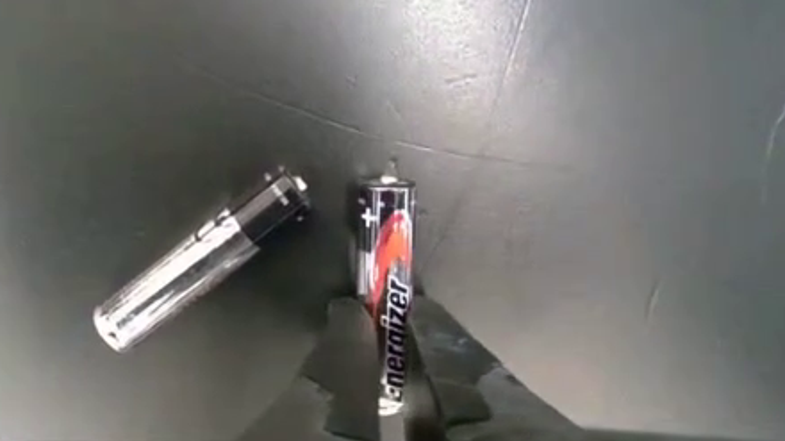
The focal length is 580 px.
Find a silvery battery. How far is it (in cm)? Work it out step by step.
Pixel: (198, 261)
Edge pixels: (101, 338), (302, 180)
Apparent size = √((302 − 101)² + (338 − 180)²) = 256 px
True size ≈ 4.8 cm
Distance = focal length × true size / apparent size = 580 × 4.8 / 256 = 10.9 cm
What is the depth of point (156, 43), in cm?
10.0
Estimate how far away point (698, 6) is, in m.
0.103
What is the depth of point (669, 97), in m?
0.107
